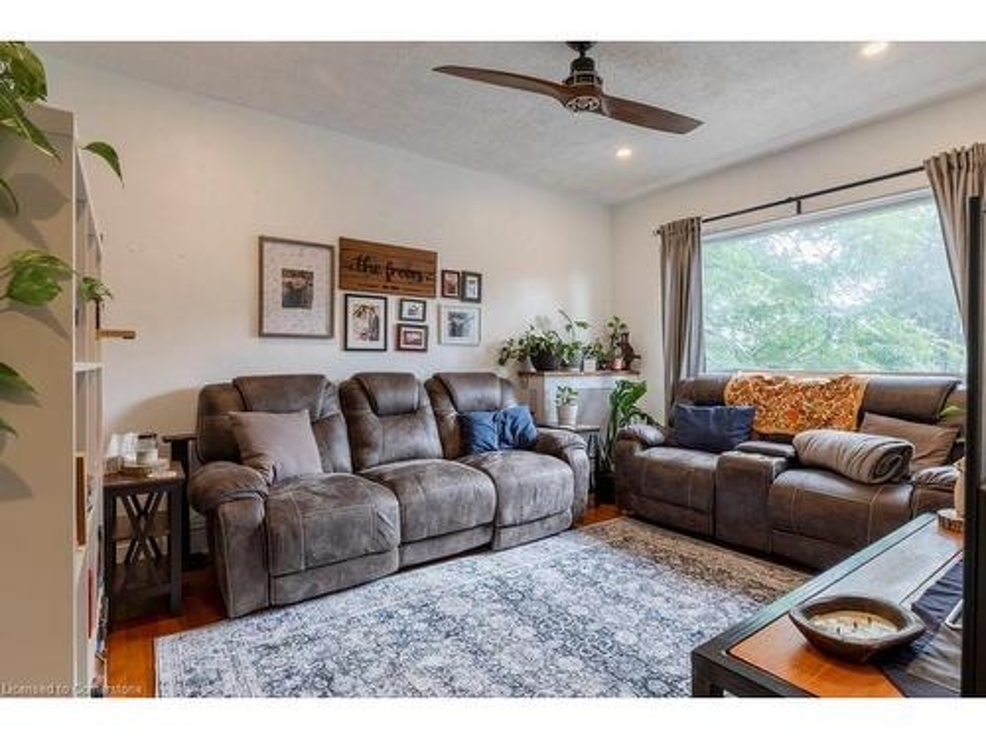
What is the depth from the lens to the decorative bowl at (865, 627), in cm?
115.3
